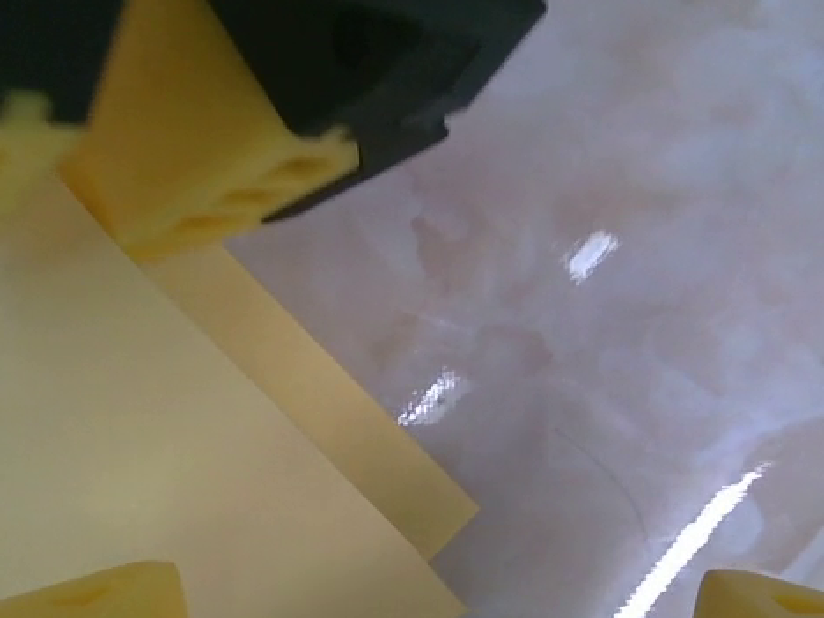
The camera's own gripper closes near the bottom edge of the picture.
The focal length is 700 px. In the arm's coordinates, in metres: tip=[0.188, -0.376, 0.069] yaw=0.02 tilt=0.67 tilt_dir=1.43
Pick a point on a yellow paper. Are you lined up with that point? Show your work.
Yellow paper: at (73, 434)
Going straight down, the gripper lands at: (406, 561)
Error right in the image ≈ -0.061 m
Error up in the image ≈ 0.023 m
Image right, in the arm's axes = (cos(yaw), sin(yaw)) = (cos(0.02), sin(0.02)) = (1.000, 0.020)
Image up, in the arm's axes = (-sin(yaw), cos(yaw)) = (-0.020, 1.000)
Move = error right × image right + error up × image up = -0.061 × (1.000, 0.020) + 0.023 × (-0.020, 1.000) = (-0.061, 0.022) m
Target = tip + move = (0.188, -0.376) + (-0.061, 0.022) = (0.127, -0.354) m
Distance to move = √((-0.061)² + 0.022²) = 0.065 m
Lined up (within 0.02 m)? 0.065 ≥ 0.02, so no
